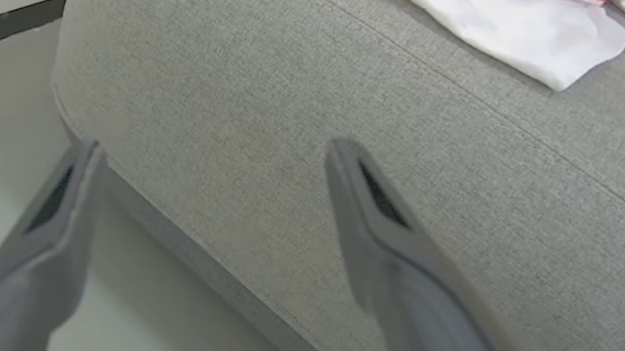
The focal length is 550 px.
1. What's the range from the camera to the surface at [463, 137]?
33.0 centimeters
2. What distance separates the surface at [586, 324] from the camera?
33.5 centimeters
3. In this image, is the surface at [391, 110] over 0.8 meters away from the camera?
Nope
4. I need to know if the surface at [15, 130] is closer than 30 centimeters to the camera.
Nope
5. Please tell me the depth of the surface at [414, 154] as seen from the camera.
33.3 centimeters
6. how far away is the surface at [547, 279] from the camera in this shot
33.3 centimeters
